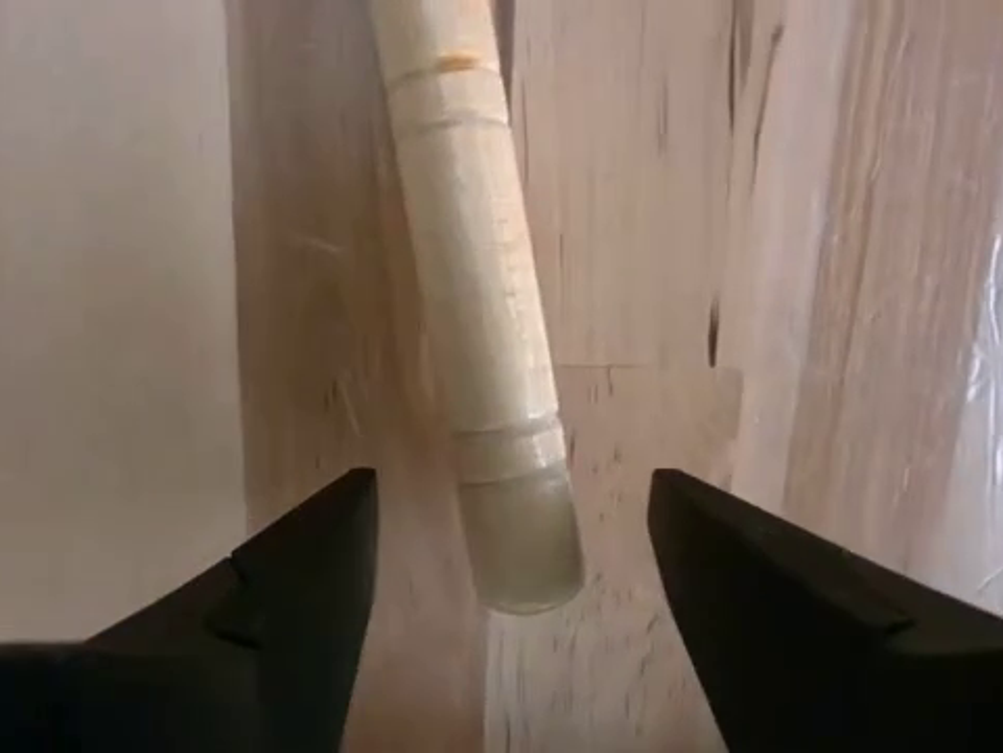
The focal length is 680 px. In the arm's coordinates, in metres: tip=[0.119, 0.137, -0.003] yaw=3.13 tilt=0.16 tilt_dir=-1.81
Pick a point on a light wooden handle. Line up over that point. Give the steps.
Light wooden handle: pixel (433, 32)
Going straight down, the gripper lands at: (528, 493)
Gap right in the picture ≈ -0.014 m
Gap up in the picture ≈ 0.068 m
Picture right, in the arm's axes = (cos(yaw), sin(yaw)) = (cos(3.13), sin(3.13)) = (-1.000, 0.012)
Picture up, in the arm's axes = (-sin(yaw), cos(yaw)) = (-0.012, -1.000)
Move = gap right · picture right + gap up · picture up = -0.014 · (-1.000, 0.012) + 0.068 · (-0.012, -1.000) = (0.013, -0.068) m
Target = tip + move = (0.119, 0.137) + (0.013, -0.068) = (0.132, 0.069) m
Length of the move = √(0.013² + (-0.068)²) = 0.069 m
Lined up already (within 0.02 m)? 0.069 ≥ 0.02, so no
